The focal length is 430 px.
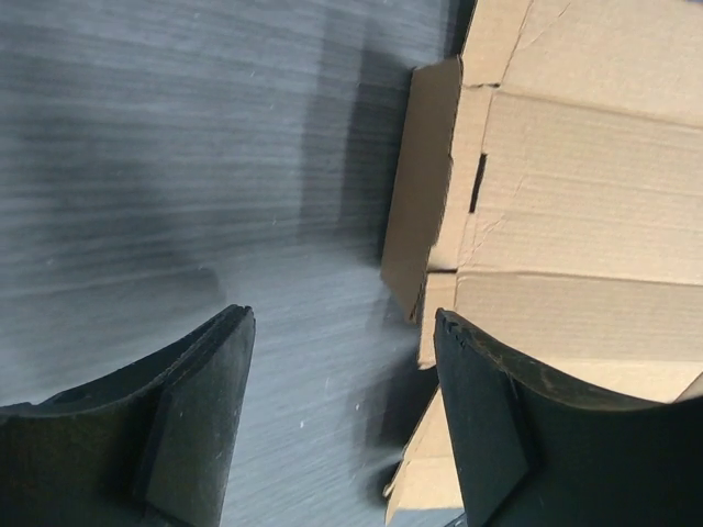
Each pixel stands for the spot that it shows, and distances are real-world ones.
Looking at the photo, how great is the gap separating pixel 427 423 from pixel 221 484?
0.156 meters

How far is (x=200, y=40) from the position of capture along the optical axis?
12.1 centimetres

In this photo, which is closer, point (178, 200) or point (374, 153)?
point (178, 200)

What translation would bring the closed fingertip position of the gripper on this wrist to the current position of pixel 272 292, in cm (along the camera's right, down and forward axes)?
(-2.8, -0.8, 1.9)

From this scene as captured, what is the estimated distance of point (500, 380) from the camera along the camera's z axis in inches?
3.43

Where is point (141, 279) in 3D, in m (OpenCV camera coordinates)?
(-0.067, 0.004, 0.136)

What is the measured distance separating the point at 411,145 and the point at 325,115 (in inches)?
1.48

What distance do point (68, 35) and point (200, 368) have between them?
87mm

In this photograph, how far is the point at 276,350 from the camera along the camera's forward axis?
181 mm

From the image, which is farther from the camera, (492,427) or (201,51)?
(201,51)

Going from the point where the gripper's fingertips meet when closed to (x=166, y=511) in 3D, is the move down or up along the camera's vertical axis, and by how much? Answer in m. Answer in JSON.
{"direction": "down", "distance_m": 0.028}

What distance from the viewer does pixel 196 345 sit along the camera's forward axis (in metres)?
0.107

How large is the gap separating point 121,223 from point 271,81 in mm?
64

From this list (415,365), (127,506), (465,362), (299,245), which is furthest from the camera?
(415,365)

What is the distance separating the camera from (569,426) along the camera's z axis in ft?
0.198

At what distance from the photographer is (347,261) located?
18.7cm

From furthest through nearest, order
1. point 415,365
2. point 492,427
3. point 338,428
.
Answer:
point 415,365 > point 338,428 > point 492,427

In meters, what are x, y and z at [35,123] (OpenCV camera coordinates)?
(-0.079, -0.035, 0.106)

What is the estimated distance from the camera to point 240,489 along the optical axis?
0.649 feet

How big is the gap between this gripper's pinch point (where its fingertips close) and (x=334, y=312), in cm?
4.4

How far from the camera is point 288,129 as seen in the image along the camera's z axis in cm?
14.7

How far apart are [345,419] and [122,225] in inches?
5.95

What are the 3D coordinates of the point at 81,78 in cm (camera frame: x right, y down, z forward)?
(-6.9, -4.8, 10.8)

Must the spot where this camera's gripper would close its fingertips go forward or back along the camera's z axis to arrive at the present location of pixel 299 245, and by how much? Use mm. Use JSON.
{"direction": "forward", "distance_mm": 19}

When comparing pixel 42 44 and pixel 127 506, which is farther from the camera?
pixel 42 44

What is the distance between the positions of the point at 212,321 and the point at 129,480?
0.211 ft

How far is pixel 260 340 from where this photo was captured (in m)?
0.174
